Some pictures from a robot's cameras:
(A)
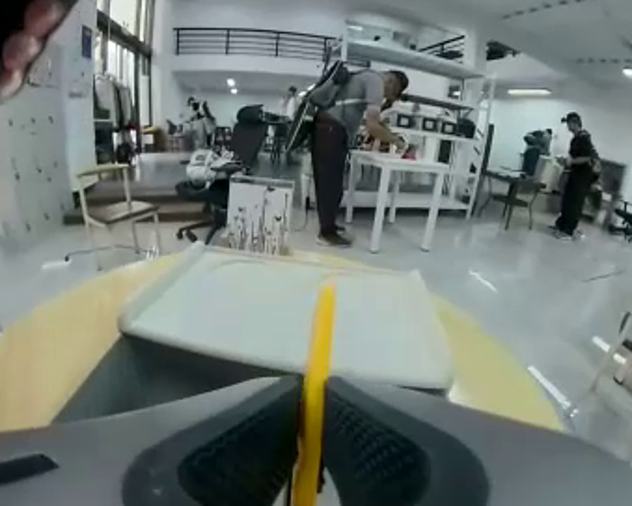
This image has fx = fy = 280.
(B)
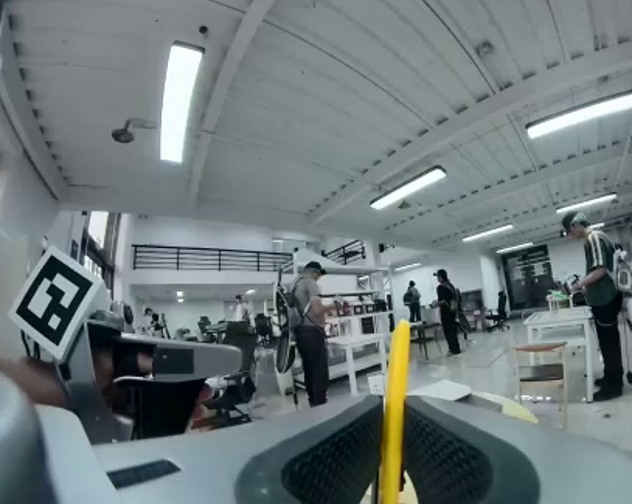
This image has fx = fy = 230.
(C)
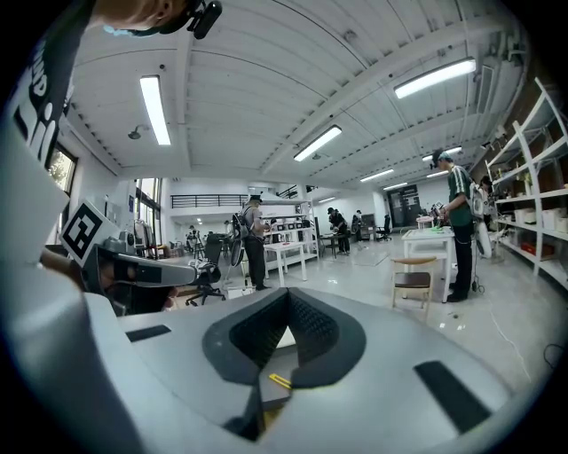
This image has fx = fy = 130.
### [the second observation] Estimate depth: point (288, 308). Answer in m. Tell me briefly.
2.57 m.

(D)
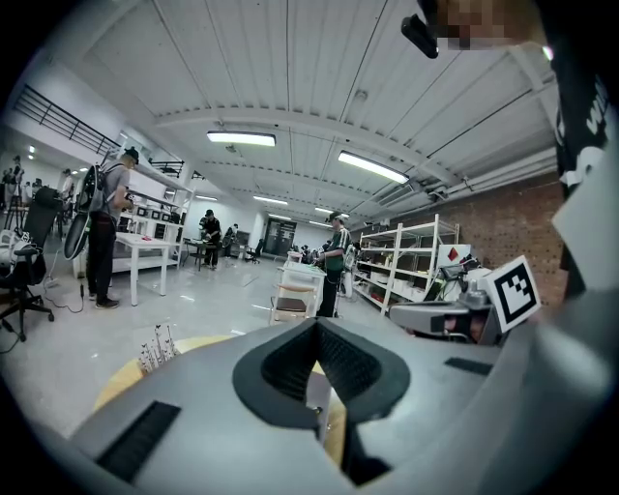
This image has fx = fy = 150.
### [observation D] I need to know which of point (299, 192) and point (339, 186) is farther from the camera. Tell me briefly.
Point (299, 192) is more distant.

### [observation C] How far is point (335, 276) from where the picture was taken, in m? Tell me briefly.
Estimated at 2.53 m.

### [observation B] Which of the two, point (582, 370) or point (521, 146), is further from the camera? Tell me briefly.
It would be point (521, 146).

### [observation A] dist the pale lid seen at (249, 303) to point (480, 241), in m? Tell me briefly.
My estimate is 3.14 m.

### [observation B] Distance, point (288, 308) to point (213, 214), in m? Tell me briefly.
It comes to 2.11 m.

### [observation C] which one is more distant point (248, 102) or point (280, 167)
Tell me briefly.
Point (280, 167), by depth.

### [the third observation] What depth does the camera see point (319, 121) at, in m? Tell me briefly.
Maybe 1.88 m.

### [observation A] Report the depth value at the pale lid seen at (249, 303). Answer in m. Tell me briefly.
The camera is 0.25 m from the pale lid seen at (249, 303).

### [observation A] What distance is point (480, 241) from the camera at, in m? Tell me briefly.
2.80 m, roughly.

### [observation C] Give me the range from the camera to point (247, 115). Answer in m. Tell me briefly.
Its depth is about 1.83 m.

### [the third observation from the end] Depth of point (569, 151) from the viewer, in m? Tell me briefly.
It's about 1.95 m away.

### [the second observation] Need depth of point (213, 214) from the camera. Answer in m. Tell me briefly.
I'd estimate 3.75 m.

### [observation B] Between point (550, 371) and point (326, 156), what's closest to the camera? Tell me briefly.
Point (550, 371), by the look of it.

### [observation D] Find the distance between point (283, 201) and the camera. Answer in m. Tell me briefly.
Around 4.53 m.

